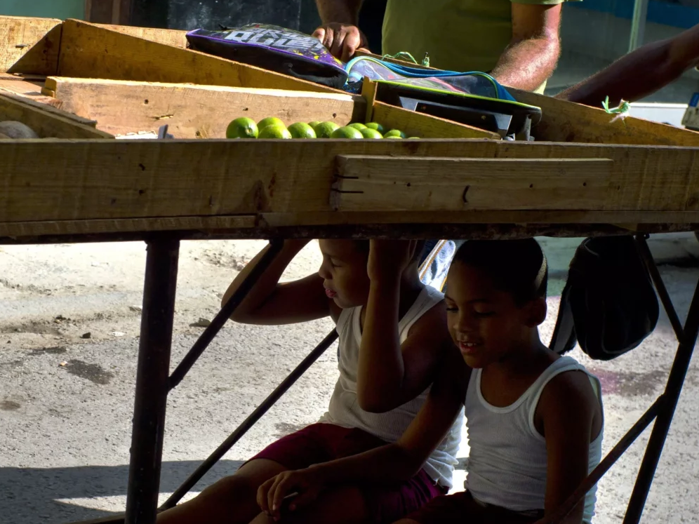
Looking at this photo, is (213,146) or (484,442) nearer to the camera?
(213,146)

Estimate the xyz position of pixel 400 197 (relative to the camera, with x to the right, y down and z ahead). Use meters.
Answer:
(0.08, -0.10, 2.67)

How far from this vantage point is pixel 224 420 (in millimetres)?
5293

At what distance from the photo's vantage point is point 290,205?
2.58 meters

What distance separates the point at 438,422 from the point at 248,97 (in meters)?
0.80

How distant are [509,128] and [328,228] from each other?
0.82 meters

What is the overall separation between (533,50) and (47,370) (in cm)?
212

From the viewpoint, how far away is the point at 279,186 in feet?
8.40

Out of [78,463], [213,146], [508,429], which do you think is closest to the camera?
[213,146]

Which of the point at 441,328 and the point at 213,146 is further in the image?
the point at 441,328

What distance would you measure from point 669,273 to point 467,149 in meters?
5.49

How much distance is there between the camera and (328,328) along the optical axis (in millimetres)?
6572

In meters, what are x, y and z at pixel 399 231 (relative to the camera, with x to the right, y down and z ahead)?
(0.08, -0.05, 2.74)

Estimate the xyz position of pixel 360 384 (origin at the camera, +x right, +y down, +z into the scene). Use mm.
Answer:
(21, 246, 3436)

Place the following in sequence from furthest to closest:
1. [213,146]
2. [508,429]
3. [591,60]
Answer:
[591,60] → [508,429] → [213,146]

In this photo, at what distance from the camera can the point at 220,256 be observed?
7.47m

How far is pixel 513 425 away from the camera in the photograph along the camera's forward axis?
341 cm

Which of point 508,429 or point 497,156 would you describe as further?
point 508,429

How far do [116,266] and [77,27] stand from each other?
3.05 meters

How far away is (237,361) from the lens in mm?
5941

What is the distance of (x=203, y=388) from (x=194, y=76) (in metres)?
2.14

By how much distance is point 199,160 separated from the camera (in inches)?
96.6

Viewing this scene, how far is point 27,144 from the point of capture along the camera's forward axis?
7.38 ft
